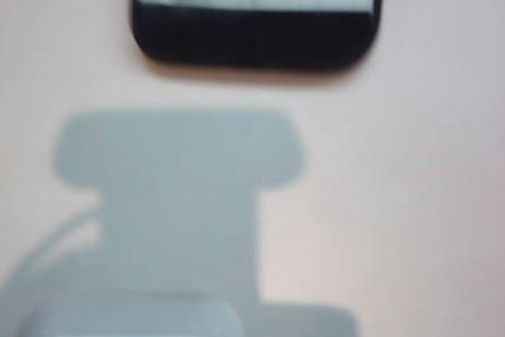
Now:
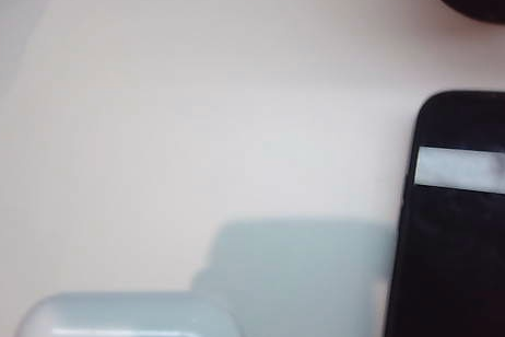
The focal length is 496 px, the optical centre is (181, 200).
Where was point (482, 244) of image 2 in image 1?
out of view
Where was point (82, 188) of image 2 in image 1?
out of view
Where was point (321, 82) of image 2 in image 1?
out of view
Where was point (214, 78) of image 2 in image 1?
out of view
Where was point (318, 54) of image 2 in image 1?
out of view
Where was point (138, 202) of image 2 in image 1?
out of view
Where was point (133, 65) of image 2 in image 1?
out of view
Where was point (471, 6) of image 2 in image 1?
out of view
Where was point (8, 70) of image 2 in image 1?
out of view
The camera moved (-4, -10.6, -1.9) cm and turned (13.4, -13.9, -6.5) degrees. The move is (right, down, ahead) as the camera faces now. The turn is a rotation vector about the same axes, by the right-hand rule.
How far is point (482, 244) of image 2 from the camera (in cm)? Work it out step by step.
Match in image 1: out of view, so can't triangulate
Estimated depth ≈ 19.8 cm
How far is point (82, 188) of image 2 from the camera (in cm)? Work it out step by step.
Match in image 1: out of view, so can't triangulate
Estimated depth ≈ 28.7 cm
